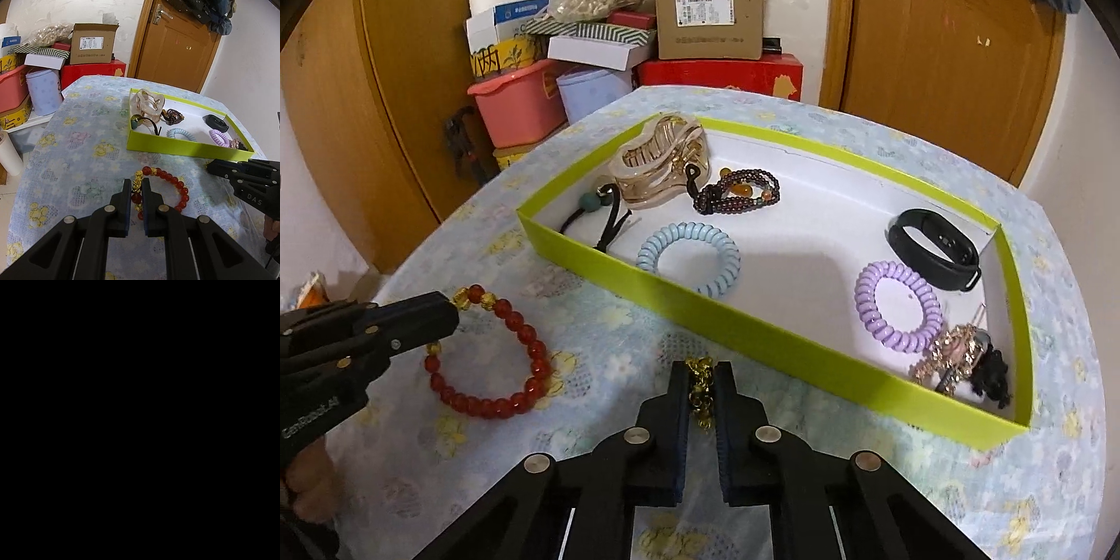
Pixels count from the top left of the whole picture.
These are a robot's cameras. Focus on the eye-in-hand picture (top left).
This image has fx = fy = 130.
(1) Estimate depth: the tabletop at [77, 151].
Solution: Relative to the camera, the tabletop at [77, 151] sits at a depth of 161 mm.
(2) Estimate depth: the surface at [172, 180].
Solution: Relative to the camera, the surface at [172, 180] sits at a depth of 149 mm.
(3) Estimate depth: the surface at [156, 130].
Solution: Relative to the camera, the surface at [156, 130] sits at a depth of 206 mm.
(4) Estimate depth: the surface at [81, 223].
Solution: Relative to the camera, the surface at [81, 223] sits at a depth of 64 mm.
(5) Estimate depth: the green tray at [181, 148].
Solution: Relative to the camera, the green tray at [181, 148] sits at a depth of 185 mm.
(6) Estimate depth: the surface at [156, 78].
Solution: Relative to the camera, the surface at [156, 78] sits at a depth of 1028 mm.
